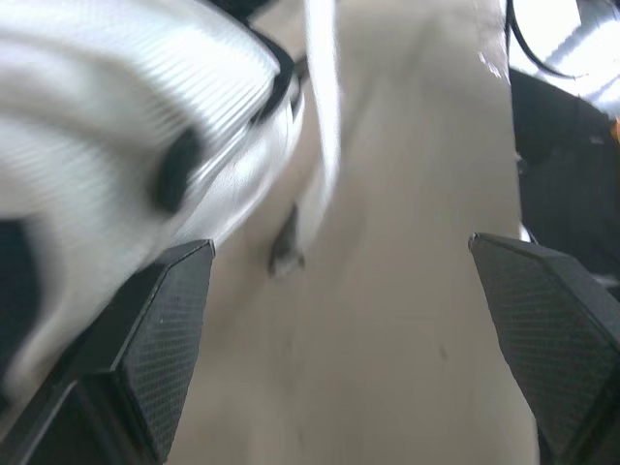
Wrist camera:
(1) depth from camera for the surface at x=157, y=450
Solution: around 6.4 centimetres
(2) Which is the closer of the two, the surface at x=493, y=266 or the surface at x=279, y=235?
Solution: the surface at x=493, y=266
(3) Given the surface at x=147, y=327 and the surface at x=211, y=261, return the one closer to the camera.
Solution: the surface at x=147, y=327
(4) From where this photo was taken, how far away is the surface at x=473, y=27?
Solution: around 29.0 centimetres
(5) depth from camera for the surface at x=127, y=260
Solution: around 6.8 centimetres
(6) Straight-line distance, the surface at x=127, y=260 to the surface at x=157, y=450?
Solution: around 3.3 centimetres
